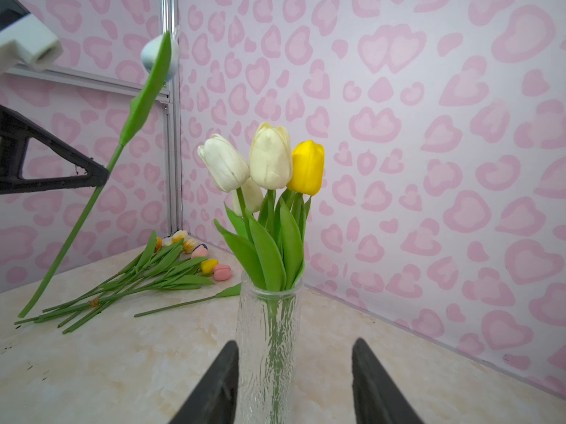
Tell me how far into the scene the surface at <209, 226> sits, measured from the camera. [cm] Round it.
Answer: 79 cm
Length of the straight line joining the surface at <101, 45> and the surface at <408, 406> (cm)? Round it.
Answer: 82 cm
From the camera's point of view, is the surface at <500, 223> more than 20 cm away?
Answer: Yes
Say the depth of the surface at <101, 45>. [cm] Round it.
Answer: 60 cm
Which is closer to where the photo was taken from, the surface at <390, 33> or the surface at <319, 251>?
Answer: The surface at <390, 33>
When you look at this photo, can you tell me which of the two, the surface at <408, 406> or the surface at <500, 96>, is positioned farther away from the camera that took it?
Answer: The surface at <500, 96>
